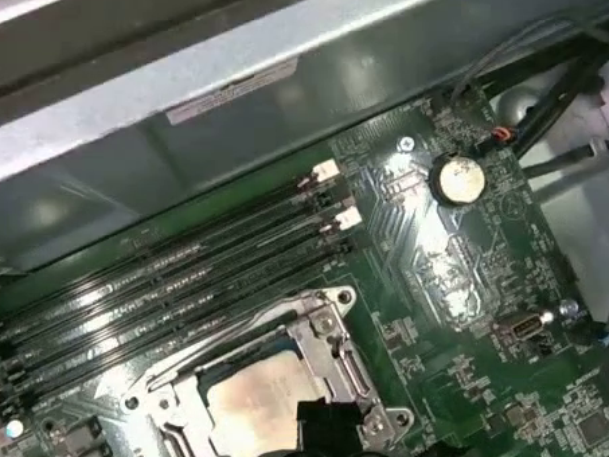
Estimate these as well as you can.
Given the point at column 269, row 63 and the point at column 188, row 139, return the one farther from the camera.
The point at column 188, row 139.
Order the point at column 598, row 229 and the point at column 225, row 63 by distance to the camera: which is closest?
The point at column 225, row 63.
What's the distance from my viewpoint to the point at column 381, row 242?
9.0 in.
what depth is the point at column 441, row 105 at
9.3 in.
